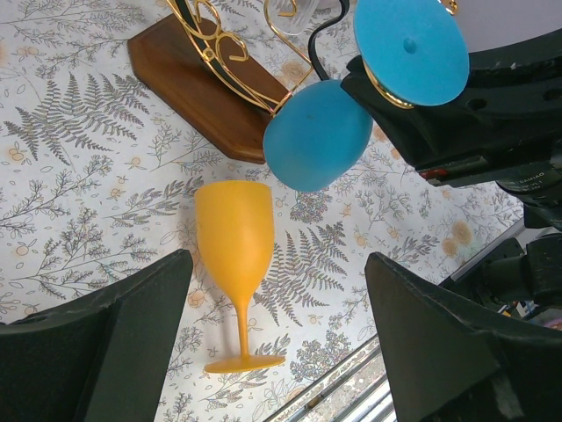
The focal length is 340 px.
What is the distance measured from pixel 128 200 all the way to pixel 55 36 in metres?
0.206

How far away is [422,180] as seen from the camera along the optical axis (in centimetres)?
53.3

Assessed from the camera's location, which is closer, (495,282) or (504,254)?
(495,282)

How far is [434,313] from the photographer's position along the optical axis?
0.271 ft

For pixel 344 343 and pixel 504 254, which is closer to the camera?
pixel 344 343

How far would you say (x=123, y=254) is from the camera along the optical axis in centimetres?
33.7

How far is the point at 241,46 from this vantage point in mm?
456

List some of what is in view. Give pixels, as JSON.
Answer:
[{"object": "orange glass", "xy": [233, 232]}, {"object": "blue glass", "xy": [318, 135]}]

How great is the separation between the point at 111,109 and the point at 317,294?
0.314 m

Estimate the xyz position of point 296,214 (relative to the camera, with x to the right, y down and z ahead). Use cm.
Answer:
(1.7, -0.2, 42.6)

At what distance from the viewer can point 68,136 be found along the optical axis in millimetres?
350

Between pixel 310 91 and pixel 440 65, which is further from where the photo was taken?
pixel 310 91

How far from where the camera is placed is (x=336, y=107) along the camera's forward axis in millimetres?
248

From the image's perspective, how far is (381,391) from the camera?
1.308ft

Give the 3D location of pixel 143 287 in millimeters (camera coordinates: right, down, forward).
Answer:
(-41, 21, 100)

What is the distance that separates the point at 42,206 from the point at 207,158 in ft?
0.565

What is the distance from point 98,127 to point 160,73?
95mm

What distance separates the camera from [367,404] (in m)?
0.388
